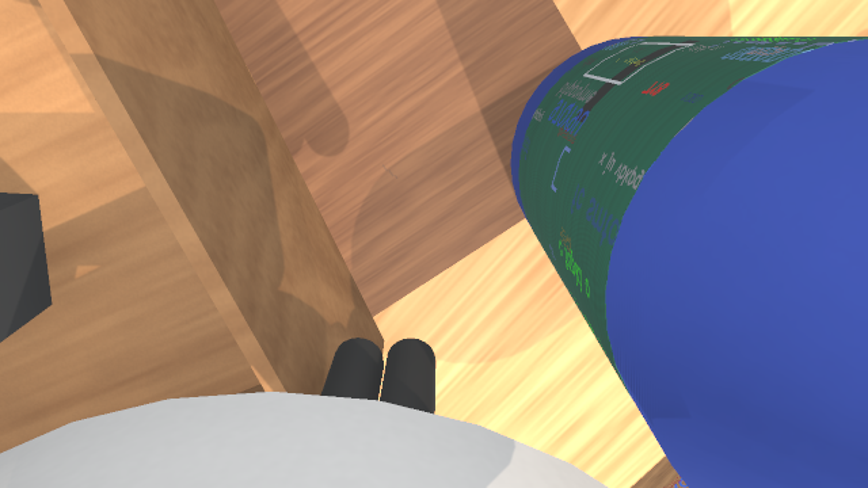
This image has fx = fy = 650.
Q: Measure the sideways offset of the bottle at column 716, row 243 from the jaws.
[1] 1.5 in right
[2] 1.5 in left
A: 1
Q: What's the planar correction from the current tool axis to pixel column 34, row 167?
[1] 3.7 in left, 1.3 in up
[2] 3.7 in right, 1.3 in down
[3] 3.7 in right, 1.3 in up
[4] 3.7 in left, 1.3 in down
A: 1
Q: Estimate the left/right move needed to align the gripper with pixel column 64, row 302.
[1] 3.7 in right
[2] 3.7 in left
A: 2
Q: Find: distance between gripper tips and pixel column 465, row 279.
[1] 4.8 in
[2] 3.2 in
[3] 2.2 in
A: 3
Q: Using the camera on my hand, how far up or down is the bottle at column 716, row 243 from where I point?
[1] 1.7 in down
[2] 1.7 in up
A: 2
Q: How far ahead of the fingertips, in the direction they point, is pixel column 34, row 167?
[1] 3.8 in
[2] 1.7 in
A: 2
